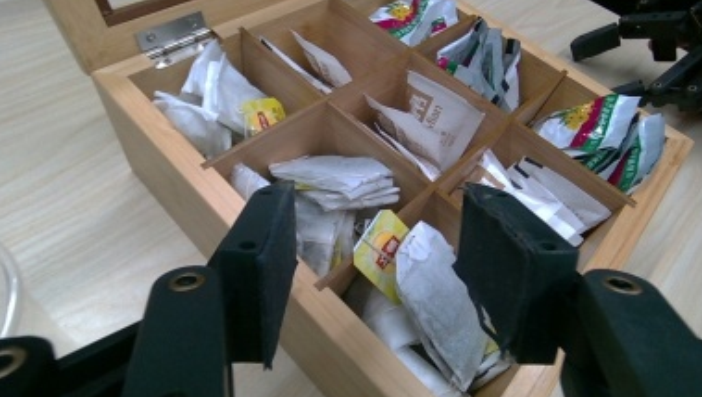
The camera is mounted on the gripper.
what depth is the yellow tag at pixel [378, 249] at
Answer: Roughly 157 mm from the viewpoint.
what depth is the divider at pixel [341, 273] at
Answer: Roughly 150 mm from the viewpoint.
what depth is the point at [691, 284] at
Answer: Roughly 263 mm from the viewpoint.
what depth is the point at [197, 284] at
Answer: Roughly 68 mm from the viewpoint.
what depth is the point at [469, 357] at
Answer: Roughly 151 mm from the viewpoint.
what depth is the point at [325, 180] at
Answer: Roughly 169 mm from the viewpoint.
